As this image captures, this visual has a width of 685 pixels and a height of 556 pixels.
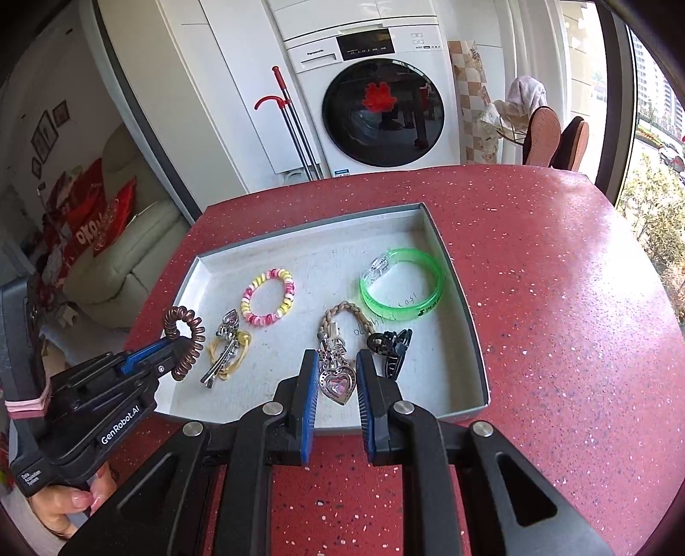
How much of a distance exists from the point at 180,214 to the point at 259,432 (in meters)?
1.240

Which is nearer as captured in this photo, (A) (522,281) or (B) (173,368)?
(B) (173,368)

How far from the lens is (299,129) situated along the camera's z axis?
30.85 inches

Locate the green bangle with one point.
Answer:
[403, 289]

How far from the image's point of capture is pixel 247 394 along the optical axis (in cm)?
20.8

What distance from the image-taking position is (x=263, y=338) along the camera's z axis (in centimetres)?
24.0

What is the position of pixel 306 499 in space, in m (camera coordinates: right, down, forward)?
(-0.021, 0.149, 0.144)

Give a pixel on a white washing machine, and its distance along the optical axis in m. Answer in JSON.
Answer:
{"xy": [377, 99], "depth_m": 0.808}

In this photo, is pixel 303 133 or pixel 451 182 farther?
pixel 303 133

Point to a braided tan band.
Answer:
(345, 319)

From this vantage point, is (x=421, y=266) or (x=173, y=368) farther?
(x=421, y=266)

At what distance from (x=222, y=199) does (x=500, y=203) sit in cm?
98.1

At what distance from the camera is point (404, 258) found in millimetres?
249

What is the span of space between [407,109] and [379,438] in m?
1.107

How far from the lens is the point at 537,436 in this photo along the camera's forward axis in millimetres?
124

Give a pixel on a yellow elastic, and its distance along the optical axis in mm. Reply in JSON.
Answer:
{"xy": [244, 337], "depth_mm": 236}

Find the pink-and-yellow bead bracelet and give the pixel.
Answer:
(269, 297)

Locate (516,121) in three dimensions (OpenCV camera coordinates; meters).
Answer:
(0.589, -0.555, 0.568)

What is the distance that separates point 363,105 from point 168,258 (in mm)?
1037

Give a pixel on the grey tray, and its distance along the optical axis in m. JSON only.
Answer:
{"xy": [463, 310], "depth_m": 0.174}

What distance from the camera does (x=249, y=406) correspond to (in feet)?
0.656

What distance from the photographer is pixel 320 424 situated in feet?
0.585

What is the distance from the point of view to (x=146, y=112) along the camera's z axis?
606 mm
